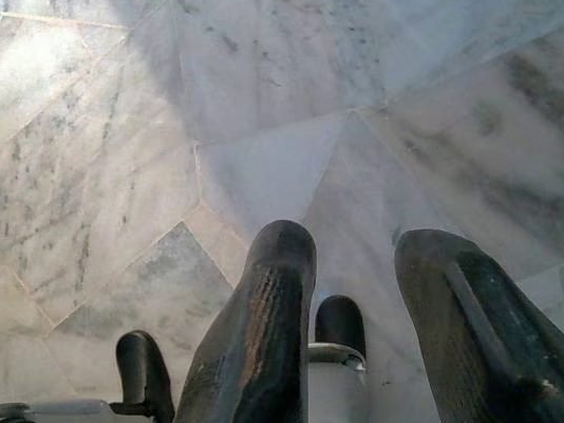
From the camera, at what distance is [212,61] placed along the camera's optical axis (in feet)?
2.32

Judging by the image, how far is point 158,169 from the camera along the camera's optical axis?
2.322 feet

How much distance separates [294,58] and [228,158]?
0.19 meters

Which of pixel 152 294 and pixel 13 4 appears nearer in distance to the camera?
pixel 152 294

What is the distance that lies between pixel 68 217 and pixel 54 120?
0.17 meters

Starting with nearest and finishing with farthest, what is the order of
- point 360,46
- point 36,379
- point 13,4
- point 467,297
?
point 467,297
point 360,46
point 36,379
point 13,4

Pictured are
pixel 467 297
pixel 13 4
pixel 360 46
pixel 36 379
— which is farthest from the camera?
pixel 13 4

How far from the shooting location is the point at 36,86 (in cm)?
76.5

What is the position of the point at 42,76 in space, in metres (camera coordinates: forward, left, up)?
(0.764, 0.414, 0.233)

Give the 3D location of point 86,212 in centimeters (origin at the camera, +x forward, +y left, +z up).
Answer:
(72.6, 32.5, -0.2)

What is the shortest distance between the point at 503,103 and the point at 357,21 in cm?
25.4

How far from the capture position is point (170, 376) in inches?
26.45

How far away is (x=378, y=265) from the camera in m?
0.63

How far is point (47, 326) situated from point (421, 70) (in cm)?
72.9

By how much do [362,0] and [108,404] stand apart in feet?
2.19

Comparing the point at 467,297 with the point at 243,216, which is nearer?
the point at 467,297

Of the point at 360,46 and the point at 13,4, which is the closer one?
the point at 360,46

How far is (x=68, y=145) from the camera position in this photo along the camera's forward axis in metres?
0.74

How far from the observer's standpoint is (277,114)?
678mm

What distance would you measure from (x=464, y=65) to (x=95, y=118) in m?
0.60

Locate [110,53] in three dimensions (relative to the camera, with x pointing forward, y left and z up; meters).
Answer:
(0.743, 0.291, 0.268)

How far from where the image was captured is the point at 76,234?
0.73 meters

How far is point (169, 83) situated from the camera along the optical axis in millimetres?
718
